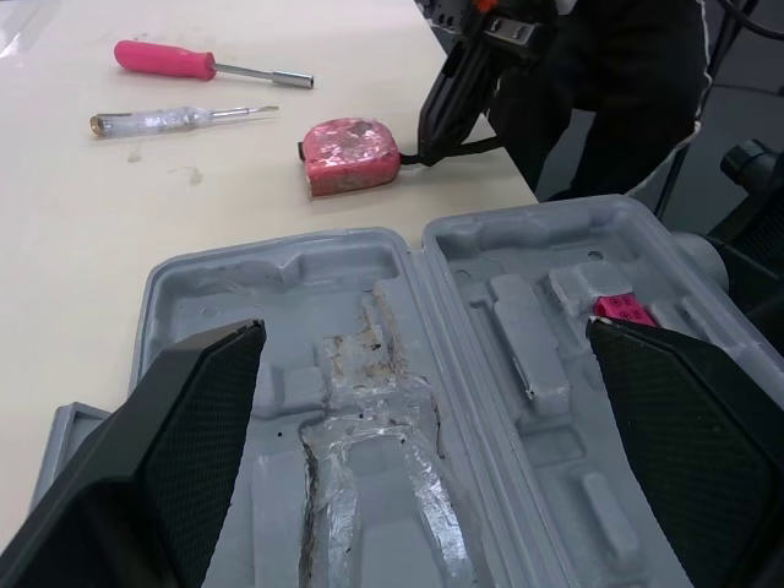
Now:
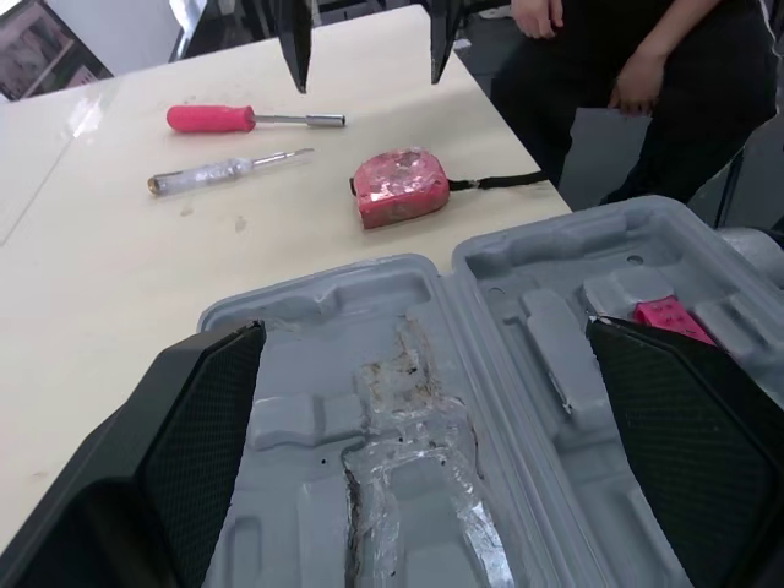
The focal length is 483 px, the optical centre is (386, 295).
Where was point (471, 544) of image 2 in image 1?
[427, 522]
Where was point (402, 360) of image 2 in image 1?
[366, 335]
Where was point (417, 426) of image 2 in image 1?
[378, 403]
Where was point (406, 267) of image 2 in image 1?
[374, 241]
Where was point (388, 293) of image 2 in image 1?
[354, 265]
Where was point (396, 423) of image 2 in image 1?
[357, 398]
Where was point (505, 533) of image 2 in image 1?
[463, 513]
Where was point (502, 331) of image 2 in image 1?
[470, 313]
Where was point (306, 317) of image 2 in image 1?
[266, 283]
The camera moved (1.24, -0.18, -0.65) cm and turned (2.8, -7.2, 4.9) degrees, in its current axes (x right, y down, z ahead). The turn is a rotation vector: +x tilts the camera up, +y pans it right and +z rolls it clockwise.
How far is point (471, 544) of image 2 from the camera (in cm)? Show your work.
Match in image 1: (427, 522)
Lens distortion: small
Without the rotation = (427, 522) rotated by (-2.8, 7.2, -4.9) degrees = (512, 550)
Parallax in x = 512 - 471 = 41 px
Pixels from centre = 512 - 386 = 126 px
Depth = (focal length × move right - pixels from centre × move ahead) / parallax = (483 × 1.24 - 126 × (-0.65)) / 41 = (598.92 - (-81.9)) / 41 = 680.82 / 41 = 16.6 cm
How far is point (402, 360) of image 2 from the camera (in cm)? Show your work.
Match in image 1: (366, 335)
Lens distortion: small
Without the rotation = (366, 335) rotated by (-2.8, 7.2, -4.9) degrees = (431, 358)
Parallax in x = 431 - 402 = 29 px
Pixels from centre = 431 - 386 = 45 px
Depth = (focal length × move right - pixels from centre × move ahead) / parallax = (483 × 1.24 - 45 × (-0.65)) / 29 = (598.92 - (-29.25)) / 29 = 628.17 / 29 = 21.7 cm
